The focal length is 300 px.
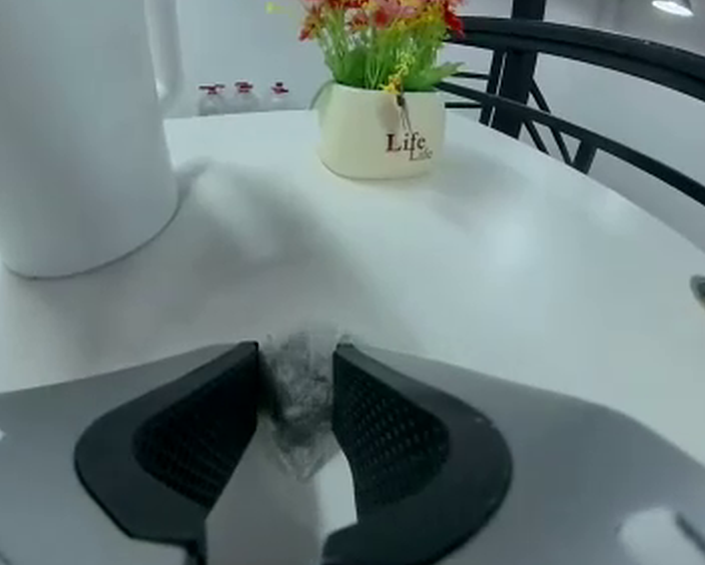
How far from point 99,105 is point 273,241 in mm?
127

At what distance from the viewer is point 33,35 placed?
0.052 m

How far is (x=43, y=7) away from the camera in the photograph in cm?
4.8

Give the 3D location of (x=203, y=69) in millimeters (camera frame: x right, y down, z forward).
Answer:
(-1117, -1610, 1738)

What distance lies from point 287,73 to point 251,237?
8.345ft

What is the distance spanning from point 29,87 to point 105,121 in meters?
0.041

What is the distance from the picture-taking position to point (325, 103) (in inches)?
9.12

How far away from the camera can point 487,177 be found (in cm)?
29.5

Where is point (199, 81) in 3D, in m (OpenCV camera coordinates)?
(-1.168, -1.536, 1.791)

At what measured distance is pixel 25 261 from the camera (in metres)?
0.113

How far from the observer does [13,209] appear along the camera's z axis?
0.299 feet

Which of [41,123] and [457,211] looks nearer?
[41,123]

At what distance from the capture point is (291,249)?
0.602 feet

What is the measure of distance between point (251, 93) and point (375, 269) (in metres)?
2.415

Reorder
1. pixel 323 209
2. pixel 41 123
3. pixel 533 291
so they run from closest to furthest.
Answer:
1. pixel 41 123
2. pixel 533 291
3. pixel 323 209

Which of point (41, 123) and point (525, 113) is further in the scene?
point (525, 113)

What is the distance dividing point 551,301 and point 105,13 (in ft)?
0.951

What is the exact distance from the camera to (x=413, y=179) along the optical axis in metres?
0.271

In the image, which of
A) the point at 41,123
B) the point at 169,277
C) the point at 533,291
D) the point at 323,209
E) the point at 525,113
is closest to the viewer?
the point at 41,123

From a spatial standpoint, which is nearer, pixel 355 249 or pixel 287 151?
pixel 355 249

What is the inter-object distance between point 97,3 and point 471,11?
3.675 meters

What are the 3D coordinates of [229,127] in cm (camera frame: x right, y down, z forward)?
(-16.2, -20.3, 34.2)

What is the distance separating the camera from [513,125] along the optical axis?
1793 mm
